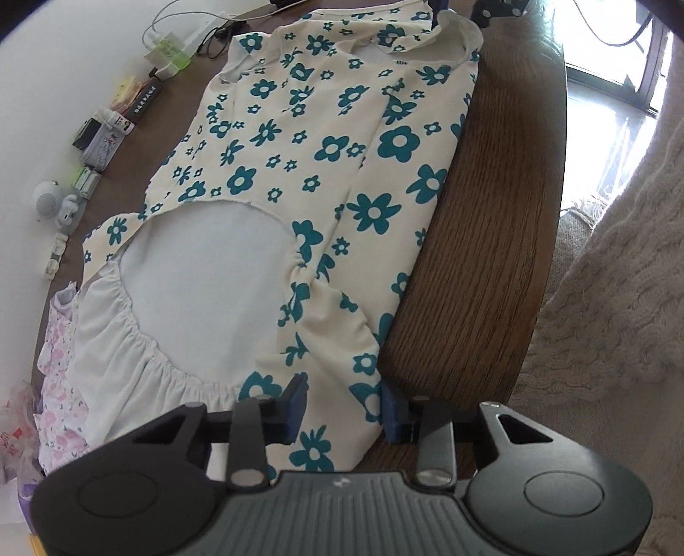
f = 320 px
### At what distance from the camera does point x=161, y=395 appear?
Roughly 21.8 centimeters.

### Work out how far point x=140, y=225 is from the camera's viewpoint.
Maybe 26.5 centimeters.

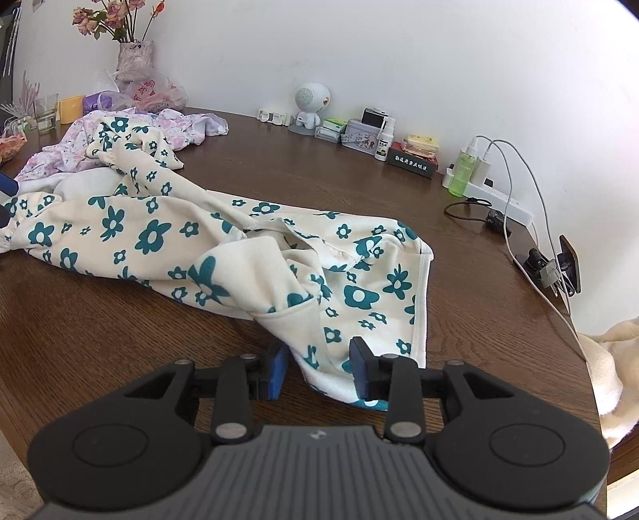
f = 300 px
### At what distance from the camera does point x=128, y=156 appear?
Roughly 26.5 centimeters.

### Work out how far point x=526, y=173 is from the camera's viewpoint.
Maybe 56.0 centimeters.

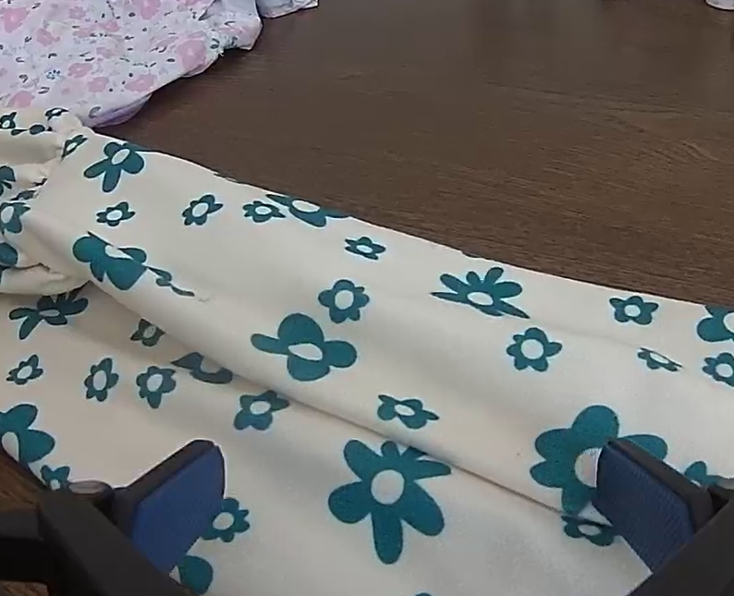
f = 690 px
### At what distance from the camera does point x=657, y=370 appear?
Roughly 17.0 centimeters.

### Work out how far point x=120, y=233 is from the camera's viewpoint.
Maybe 22.4 centimeters.

